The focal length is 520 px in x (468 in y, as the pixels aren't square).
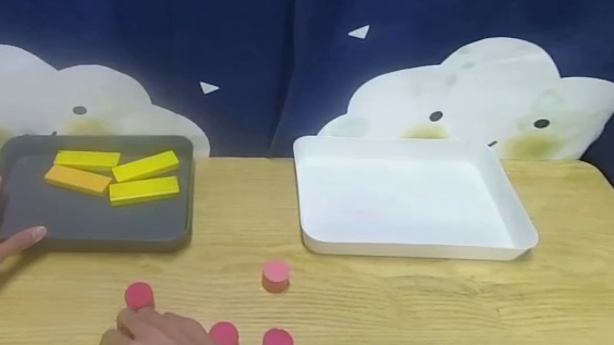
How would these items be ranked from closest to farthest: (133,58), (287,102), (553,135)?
1. (133,58)
2. (287,102)
3. (553,135)

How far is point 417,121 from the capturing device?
0.736 metres

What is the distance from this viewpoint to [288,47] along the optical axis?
0.598 metres

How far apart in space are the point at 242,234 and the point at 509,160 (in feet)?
1.332

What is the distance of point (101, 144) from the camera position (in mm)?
713

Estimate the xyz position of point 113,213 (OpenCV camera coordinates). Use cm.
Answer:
(-24.4, 6.0, 64.9)

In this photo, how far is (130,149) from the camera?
0.727 metres

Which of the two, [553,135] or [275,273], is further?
[553,135]

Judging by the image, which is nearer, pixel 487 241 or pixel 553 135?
pixel 487 241

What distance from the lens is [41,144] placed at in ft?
2.285

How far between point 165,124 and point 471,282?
1.384 ft

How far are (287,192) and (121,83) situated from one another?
0.269 meters

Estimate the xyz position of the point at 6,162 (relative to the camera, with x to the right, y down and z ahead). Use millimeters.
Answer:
(-418, -9, 679)

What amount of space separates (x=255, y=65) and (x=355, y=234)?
25.7cm

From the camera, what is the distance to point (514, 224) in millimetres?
699

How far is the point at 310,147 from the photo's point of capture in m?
0.727

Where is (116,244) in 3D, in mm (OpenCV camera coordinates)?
(-227, 98, 623)

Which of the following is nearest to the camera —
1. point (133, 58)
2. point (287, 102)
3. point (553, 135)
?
point (133, 58)

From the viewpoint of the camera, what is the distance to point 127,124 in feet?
2.255

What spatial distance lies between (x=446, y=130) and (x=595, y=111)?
17.9 centimetres

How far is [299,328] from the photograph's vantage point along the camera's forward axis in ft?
1.966

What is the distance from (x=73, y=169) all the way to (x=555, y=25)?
2.050 ft

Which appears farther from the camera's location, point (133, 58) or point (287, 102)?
point (287, 102)
